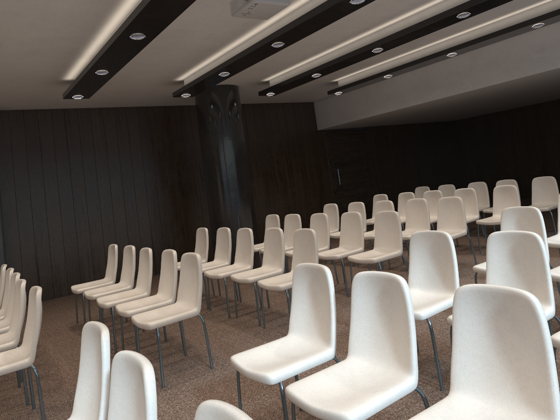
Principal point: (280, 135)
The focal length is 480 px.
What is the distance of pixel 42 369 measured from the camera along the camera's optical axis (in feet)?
14.4

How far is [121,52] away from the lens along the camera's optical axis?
4.89m

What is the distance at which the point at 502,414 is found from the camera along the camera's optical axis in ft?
5.74

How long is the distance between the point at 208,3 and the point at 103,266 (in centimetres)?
570

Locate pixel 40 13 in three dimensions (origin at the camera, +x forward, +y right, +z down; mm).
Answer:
(4239, -2116, -1079)

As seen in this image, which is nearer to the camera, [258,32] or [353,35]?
[258,32]

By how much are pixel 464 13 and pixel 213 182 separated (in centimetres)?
474

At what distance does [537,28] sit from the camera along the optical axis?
20.7 ft

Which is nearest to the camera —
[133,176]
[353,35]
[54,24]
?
[54,24]

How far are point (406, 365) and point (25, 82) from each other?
19.7ft

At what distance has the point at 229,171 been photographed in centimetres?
803

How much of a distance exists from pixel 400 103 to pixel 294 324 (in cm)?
707

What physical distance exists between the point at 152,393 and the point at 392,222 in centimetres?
429

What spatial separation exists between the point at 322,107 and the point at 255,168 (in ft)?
7.43

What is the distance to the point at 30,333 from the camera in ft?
11.4

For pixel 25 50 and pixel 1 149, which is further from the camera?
pixel 1 149

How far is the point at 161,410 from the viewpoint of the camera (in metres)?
3.21

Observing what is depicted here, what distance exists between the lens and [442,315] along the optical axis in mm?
4360

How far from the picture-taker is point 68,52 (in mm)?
5380

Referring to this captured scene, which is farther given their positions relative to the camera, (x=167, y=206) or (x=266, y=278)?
(x=167, y=206)

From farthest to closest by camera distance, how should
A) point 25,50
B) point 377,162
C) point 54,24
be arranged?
point 377,162
point 25,50
point 54,24

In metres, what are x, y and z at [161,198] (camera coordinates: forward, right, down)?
(9.10, -2.25, 1.19)

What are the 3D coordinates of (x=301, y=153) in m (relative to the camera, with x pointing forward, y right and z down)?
(11.12, 0.50, 0.42)
